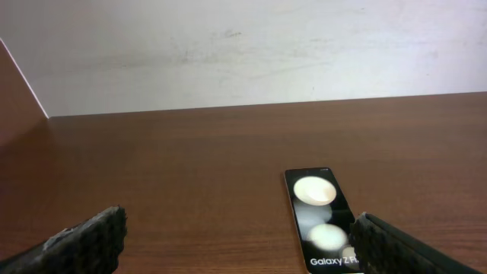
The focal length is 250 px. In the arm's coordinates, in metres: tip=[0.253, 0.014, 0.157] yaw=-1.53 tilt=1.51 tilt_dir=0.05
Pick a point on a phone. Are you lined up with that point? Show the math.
Phone: pixel (323, 216)
Where the gripper would land if lowered straight down: below the picture
Gap right in the picture ≈ 0.082 m
Gap up in the picture ≈ 0.146 m
Picture right, in the arm's axes = (cos(yaw), sin(yaw)) = (cos(-1.53), sin(-1.53)) = (0.041, -0.999)
Picture up, in the arm's axes = (-sin(yaw), cos(yaw)) = (0.999, 0.041)
Move = gap right × picture right + gap up × picture up = 0.082 × (0.041, -0.999) + 0.146 × (0.999, 0.041) = (0.149, -0.076) m
New position = tip + move = (0.253, 0.014) + (0.149, -0.076) = (0.402, -0.062) m
Distance to move = √(0.149² + (-0.076)²) = 0.167 m
Lined up (within 0.02 m)? 0.167 ≥ 0.02, so no
